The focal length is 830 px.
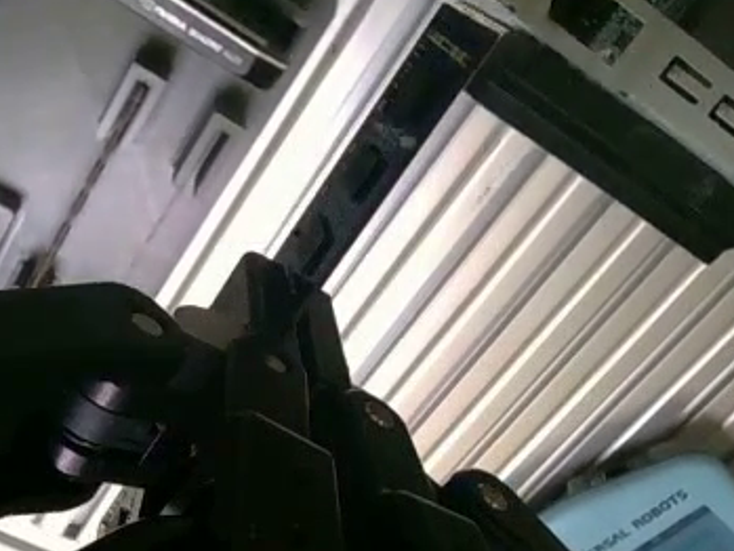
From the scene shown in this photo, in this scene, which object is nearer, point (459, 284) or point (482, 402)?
point (459, 284)

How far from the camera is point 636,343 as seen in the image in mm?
425

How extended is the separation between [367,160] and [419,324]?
264mm

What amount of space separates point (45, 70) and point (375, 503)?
0.922ft

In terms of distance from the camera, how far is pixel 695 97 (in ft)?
0.631

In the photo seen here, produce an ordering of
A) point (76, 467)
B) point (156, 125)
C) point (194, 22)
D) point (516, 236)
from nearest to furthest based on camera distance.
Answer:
point (76, 467), point (194, 22), point (156, 125), point (516, 236)

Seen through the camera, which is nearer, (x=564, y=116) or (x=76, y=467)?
(x=76, y=467)

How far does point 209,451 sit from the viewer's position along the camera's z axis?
103 mm

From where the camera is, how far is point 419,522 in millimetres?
93

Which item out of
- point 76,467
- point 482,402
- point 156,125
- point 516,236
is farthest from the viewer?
point 482,402

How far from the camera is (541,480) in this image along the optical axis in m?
0.458

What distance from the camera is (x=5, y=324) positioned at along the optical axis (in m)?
0.088

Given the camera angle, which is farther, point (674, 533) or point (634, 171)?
point (674, 533)

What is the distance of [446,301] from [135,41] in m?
0.183

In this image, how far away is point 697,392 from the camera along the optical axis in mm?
443

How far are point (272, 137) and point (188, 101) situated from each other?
0.130 ft

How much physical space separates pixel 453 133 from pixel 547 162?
0.045 meters

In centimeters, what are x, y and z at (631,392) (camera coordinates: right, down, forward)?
(13.2, 6.0, 43.9)

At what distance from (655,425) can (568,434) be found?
0.045 m

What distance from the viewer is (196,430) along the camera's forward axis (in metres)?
0.106

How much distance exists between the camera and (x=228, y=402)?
0.099 metres

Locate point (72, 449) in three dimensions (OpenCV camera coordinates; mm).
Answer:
(-36, 21, 98)

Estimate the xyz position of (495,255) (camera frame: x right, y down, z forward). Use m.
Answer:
(0.058, -0.009, 0.396)
